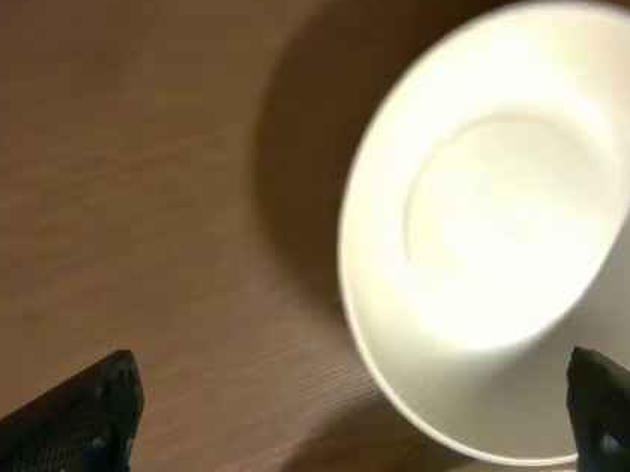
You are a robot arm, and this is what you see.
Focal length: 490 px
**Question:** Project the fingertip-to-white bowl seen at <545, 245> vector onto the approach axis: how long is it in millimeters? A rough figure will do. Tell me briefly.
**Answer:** 154 mm from the fingertips.

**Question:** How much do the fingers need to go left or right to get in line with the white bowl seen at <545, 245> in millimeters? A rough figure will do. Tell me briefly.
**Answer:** Probably 106 mm right.

